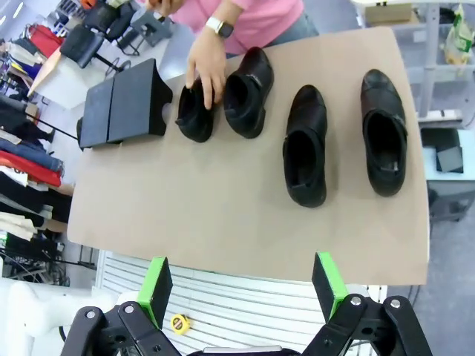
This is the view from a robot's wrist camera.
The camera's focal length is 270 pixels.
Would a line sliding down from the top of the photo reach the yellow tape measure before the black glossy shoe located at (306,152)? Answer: no
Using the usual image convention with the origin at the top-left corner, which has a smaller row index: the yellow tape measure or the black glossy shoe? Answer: the black glossy shoe
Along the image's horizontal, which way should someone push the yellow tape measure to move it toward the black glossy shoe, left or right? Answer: right
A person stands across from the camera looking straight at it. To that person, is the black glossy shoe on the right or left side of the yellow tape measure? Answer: left
